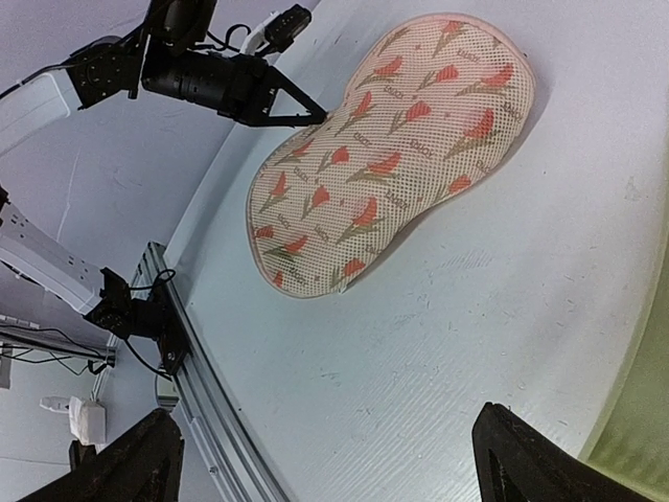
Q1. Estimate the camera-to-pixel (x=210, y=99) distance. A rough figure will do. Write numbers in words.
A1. Thirty-three centimetres.

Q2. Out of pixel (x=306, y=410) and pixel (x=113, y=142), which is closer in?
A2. Pixel (x=306, y=410).

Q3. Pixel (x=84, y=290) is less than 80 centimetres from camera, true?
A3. Yes.

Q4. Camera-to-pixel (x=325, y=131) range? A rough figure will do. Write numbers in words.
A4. Thirty-five centimetres.

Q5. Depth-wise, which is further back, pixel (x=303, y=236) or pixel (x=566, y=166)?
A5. Pixel (x=303, y=236).

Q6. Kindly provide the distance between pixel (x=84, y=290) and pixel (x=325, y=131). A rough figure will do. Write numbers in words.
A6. Thirty-nine centimetres.

